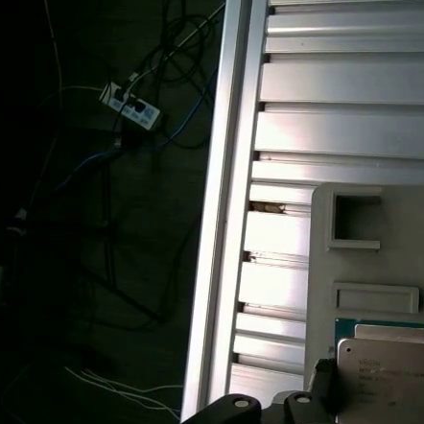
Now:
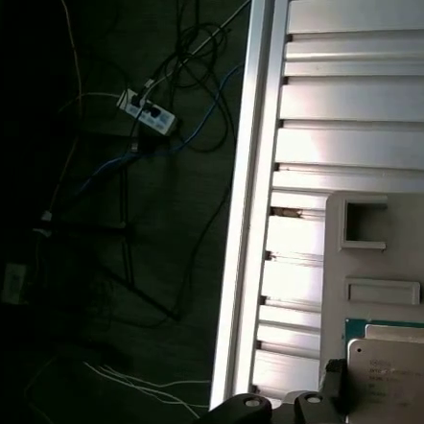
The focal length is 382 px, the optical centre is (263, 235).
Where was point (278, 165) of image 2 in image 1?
[258, 154]
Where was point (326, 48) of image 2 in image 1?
[313, 22]
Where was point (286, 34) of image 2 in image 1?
[268, 6]
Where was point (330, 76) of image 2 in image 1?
[317, 53]
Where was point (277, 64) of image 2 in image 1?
[258, 40]
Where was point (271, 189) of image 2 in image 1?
[251, 181]
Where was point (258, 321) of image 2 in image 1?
[235, 330]
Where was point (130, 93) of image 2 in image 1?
[114, 87]
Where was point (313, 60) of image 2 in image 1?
[298, 36]
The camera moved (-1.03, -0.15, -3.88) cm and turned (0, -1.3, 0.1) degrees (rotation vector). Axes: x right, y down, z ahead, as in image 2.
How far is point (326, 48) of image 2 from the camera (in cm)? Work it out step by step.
In image 1: (313, 22)
Lens distortion: small
Corrected for the turn = (313, 22) rotated by (0, 1.3, -0.1) degrees = (321, 21)
Parallax in y = 21 − 48 = -27 px
Pixels from centre = 21 − 235 = -214 px
Depth = (focal length × move down − pixels from centre × move ahead) / parallax = (382 × (-0.15) − (-214) × (-3.88)) / (-27) = (-57.3 − 830.32) / (-27) = -887.62 / (-27) = 32.9 cm
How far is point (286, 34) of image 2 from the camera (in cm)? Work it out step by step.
In image 1: (268, 6)
Lens distortion: small
Corrected for the turn = (268, 6) rotated by (0, 1.3, -0.1) degrees = (276, 6)
Parallax in y = 6 − 34 = -28 px
Pixels from centre = 6 − 235 = -229 px
Depth = (focal length × move down − pixels from centre × move ahead) / parallax = (382 × (-0.15) − (-229) × (-3.88)) / (-28) = (-57.3 − 888.52) / (-28) = -945.82 / (-28) = 33.8 cm
